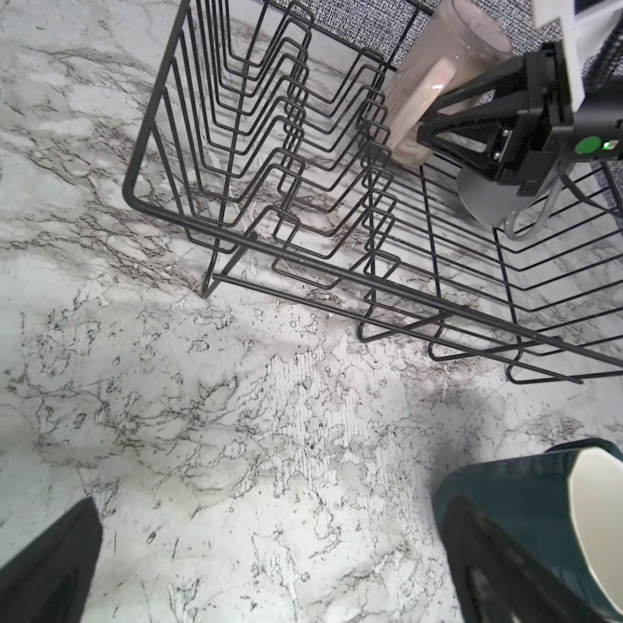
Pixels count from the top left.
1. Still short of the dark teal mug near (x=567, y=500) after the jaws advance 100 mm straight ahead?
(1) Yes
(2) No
2
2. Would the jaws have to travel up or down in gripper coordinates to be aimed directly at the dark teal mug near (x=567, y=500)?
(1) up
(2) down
2
